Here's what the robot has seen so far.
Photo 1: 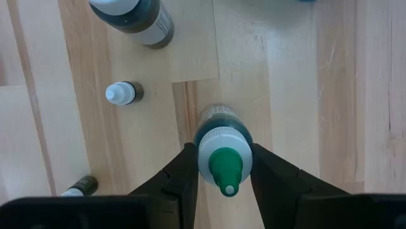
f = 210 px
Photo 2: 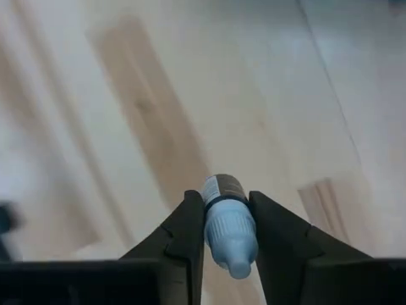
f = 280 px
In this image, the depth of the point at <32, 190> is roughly 21.5 centimeters.
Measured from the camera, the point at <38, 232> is 22.2 centimeters away.
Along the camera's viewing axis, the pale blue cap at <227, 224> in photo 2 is 8.1 centimeters out.
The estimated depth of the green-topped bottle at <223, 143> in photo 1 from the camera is 9.6 centimeters.
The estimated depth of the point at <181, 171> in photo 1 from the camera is 7.3 centimeters.
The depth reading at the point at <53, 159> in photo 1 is 20.0 centimeters.
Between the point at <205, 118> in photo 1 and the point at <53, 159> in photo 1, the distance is 16.7 centimeters.
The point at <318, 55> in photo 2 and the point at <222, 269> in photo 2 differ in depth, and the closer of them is the point at <318, 55> in photo 2.
